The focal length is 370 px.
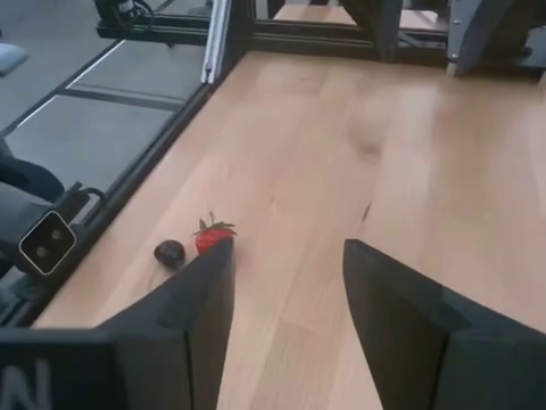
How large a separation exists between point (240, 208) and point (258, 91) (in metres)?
0.22

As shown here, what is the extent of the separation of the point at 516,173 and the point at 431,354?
0.38 meters

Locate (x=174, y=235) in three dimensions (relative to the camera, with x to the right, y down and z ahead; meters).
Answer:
(-0.093, 0.028, 0.342)

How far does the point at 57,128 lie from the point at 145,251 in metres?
2.18

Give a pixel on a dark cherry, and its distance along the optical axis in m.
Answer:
(170, 251), 0.304 m

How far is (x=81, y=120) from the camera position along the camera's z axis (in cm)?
214.3

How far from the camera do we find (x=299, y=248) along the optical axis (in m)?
0.32

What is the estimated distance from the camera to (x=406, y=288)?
0.08m

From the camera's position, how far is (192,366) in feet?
0.22

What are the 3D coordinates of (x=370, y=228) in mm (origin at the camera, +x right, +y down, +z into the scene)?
(87, 21, 336)

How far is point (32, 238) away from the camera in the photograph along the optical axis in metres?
0.28

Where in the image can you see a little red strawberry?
[212, 235]

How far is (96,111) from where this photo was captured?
220.6cm

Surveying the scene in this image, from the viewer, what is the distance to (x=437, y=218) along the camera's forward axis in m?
0.34

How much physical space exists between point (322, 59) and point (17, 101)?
264.7 centimetres

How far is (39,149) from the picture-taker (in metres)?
1.96

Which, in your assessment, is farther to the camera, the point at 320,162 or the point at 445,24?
the point at 445,24

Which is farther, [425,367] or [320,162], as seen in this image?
[320,162]

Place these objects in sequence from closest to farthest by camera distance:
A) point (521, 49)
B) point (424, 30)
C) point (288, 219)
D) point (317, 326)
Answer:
1. point (317, 326)
2. point (288, 219)
3. point (521, 49)
4. point (424, 30)
